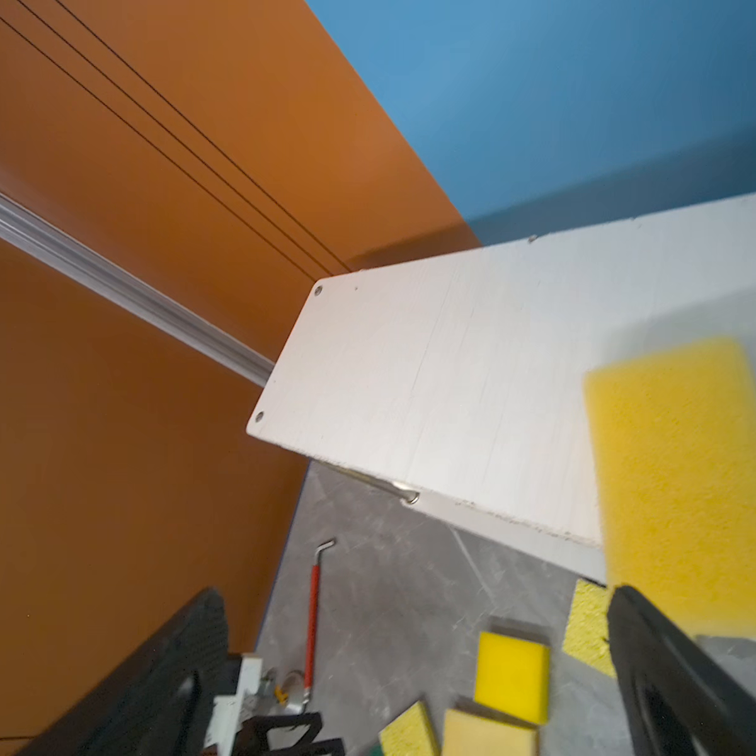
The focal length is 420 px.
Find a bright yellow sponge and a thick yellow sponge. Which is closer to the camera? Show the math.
Bright yellow sponge: pixel (511, 659), depth ≈ 51.9 cm
Thick yellow sponge: pixel (704, 531), depth ≈ 16.6 cm
Comparison: 16.6 < 51.9
Answer: thick yellow sponge
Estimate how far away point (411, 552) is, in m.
0.71
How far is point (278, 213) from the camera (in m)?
0.57
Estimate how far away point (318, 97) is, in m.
0.43
